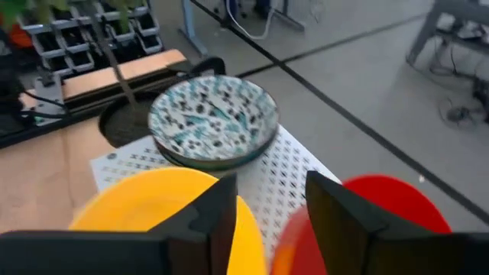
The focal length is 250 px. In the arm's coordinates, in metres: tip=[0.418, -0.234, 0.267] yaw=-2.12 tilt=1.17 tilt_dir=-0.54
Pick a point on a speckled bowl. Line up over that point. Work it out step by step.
Speckled bowl: pixel (212, 118)
Where the gripper would land: (264, 256)
Error right in the image ≈ -0.051 m
Error up in the image ≈ 0.155 m
Image right, in the arm's axes = (cos(yaw), sin(yaw)) = (cos(-2.12), sin(-2.12)) = (-0.522, -0.853)
Image up, in the arm's axes = (-sin(yaw), cos(yaw)) = (0.853, -0.522)
Move = error right · image right + error up · image up = -0.051 · (-0.522, -0.853) + 0.155 · (0.853, -0.522) = (0.159, -0.037) m
Goal = tip + move = (0.418, -0.234) + (0.159, -0.037) = (0.577, -0.271) m
Distance to move = √(0.159² + (-0.037)²) = 0.163 m
Lined up to begin with (within 0.02 m)? 0.163 ≥ 0.02, so no
